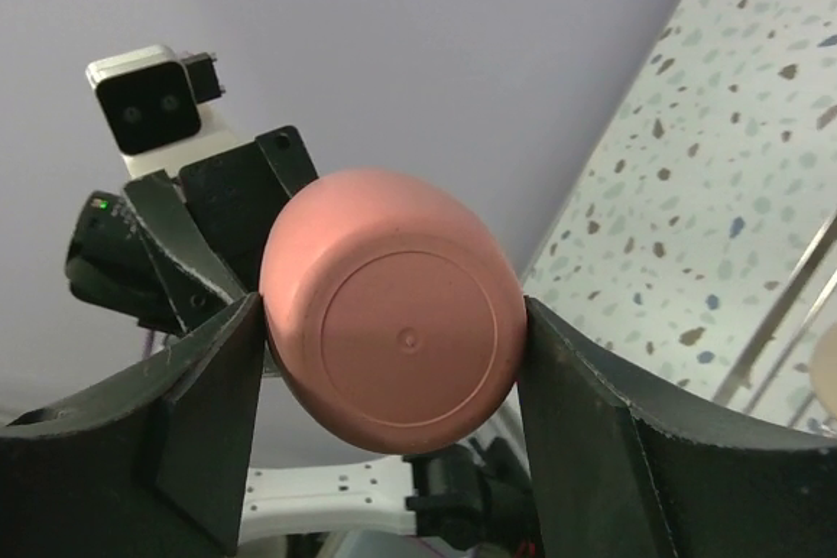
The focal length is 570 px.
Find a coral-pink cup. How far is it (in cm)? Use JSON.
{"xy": [395, 310], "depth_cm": 11.7}
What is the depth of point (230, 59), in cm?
65.7
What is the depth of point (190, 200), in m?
0.259
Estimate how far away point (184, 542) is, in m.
0.089
